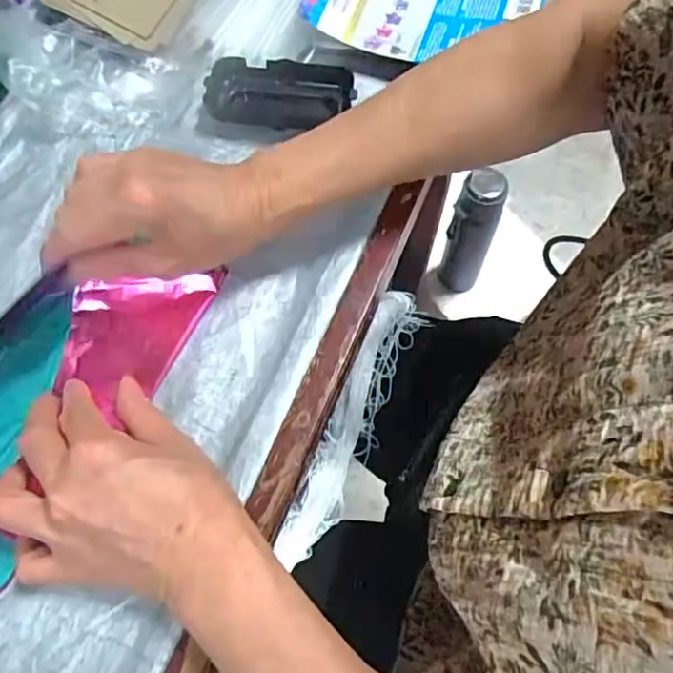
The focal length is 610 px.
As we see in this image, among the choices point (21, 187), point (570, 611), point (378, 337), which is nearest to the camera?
point (570, 611)

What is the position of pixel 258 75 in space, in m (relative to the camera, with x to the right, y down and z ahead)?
(-0.060, -0.200, 0.469)

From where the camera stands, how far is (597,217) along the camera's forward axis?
1312mm

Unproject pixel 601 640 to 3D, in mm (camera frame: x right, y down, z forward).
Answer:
(86, 99, 199)

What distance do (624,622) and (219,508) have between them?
188 mm

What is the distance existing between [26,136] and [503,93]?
0.35 m

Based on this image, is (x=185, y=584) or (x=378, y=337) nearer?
(x=185, y=584)

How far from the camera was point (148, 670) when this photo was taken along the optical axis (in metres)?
0.32

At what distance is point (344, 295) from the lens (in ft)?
1.33

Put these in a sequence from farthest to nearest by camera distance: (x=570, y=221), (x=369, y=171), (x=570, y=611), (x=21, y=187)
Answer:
(x=570, y=221)
(x=21, y=187)
(x=369, y=171)
(x=570, y=611)

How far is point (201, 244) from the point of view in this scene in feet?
1.20

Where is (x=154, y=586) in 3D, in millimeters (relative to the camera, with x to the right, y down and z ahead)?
(-90, 124, 302)

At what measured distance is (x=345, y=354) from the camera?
386 mm

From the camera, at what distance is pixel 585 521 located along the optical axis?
0.742 feet

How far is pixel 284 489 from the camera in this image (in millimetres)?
352

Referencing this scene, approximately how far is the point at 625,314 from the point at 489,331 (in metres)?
0.33

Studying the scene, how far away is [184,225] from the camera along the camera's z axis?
355mm

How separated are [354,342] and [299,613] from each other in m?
0.16

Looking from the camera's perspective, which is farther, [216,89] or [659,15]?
[216,89]

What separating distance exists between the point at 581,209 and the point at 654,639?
1247mm

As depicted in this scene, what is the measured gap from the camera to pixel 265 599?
288mm

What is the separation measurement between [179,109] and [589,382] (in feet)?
1.21

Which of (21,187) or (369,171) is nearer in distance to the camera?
(369,171)
